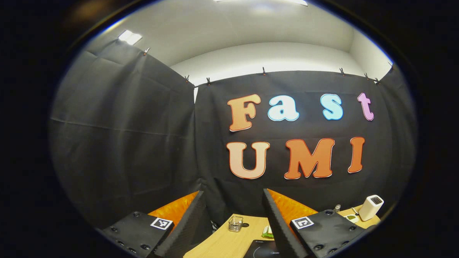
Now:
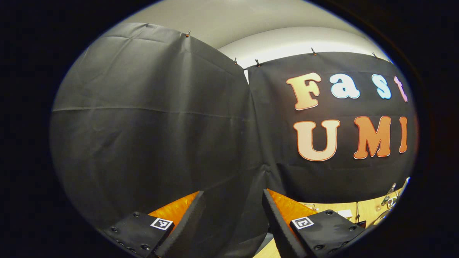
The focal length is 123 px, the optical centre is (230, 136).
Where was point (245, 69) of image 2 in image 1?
[196, 87]
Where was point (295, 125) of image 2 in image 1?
[227, 145]
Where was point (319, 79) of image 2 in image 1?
[258, 101]
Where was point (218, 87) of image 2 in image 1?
[159, 107]
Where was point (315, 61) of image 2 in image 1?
[262, 82]
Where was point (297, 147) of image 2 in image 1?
[229, 165]
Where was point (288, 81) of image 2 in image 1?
[229, 102]
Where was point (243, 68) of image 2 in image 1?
[195, 85]
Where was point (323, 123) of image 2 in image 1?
[253, 145]
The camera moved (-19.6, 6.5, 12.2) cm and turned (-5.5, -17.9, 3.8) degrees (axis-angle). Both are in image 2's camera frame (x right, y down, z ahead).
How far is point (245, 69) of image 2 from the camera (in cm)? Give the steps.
Same point in image 1: (196, 87)
Lens distortion: too large to triangulate
Depth ~ 112.5 cm
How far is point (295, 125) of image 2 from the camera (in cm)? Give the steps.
Same point in image 1: (227, 145)
Lens distortion: too large to triangulate
Depth ~ 82.8 cm
